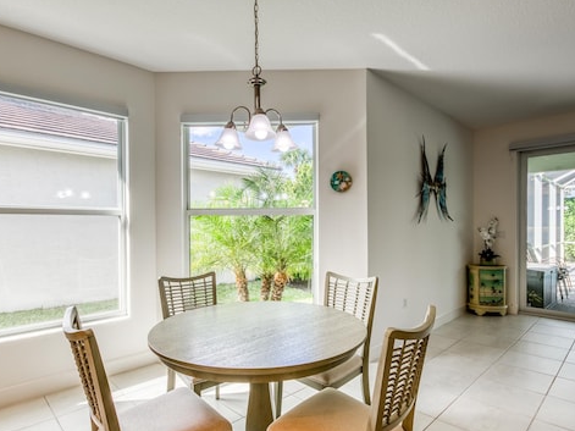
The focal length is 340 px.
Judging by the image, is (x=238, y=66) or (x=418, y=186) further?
(x=418, y=186)

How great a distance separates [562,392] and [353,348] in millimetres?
2250

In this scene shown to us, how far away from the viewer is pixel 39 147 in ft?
8.64

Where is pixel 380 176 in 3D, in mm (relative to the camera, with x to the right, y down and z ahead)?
(905, -379, 3398)

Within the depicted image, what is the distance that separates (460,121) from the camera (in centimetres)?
487

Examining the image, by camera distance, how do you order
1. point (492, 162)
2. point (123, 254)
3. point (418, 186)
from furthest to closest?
point (492, 162) > point (418, 186) > point (123, 254)

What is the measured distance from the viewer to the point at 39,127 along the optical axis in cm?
264

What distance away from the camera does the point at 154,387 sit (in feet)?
8.49

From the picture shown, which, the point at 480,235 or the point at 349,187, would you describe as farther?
the point at 480,235

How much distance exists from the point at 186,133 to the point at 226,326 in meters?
2.12

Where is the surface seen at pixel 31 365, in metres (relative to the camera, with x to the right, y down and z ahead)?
(-1.92, 1.12, 2.43)

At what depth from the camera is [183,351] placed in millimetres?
1395

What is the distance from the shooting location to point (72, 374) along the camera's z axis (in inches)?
102

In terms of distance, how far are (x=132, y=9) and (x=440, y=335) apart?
425 cm

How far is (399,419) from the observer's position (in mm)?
1263

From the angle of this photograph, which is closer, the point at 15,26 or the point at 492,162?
the point at 15,26

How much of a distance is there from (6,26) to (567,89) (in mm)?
5162

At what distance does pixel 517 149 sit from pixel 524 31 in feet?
8.84

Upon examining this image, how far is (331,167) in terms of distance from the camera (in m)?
3.24

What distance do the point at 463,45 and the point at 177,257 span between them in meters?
3.00

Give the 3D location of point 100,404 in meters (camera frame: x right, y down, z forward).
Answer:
(-0.65, 0.66, 1.14)

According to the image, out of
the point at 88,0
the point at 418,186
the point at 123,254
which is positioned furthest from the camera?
the point at 418,186

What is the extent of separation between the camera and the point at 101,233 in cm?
292
